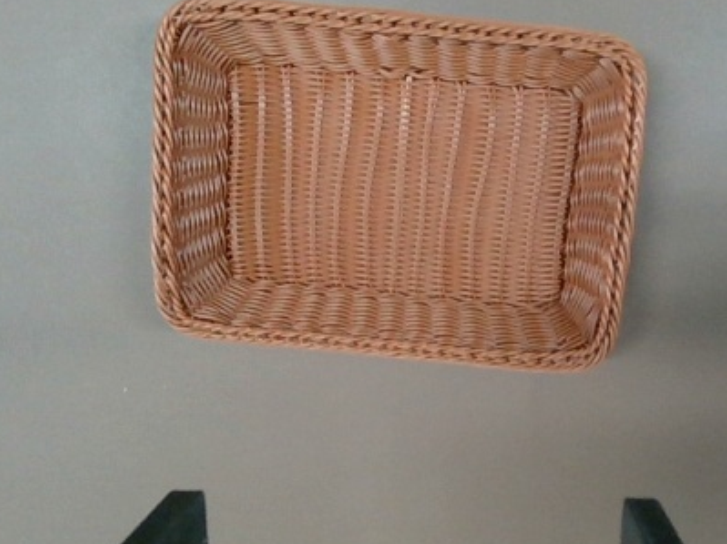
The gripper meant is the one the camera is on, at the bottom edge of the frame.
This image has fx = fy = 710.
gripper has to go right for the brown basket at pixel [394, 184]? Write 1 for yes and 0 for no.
0

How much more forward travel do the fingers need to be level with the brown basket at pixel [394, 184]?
Approximately 406 millimetres.

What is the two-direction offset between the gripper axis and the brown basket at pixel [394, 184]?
Left: 42 millimetres and up: 94 millimetres.

